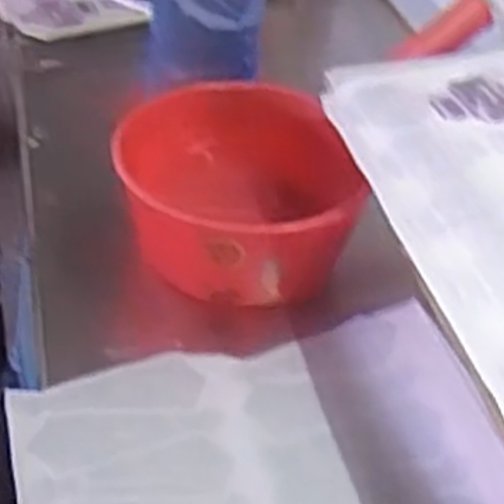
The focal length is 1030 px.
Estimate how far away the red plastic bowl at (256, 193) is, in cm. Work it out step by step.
Edge pixels: (123, 189), (370, 191)
Physical size ≈ 16.8 cm
Size in the image = √((370 - 123)² + (191 - 189)²) = 247 px
Depth = focal length × physical size / size in the image = 1030 × 16.8 / 247 = 70.1 cm
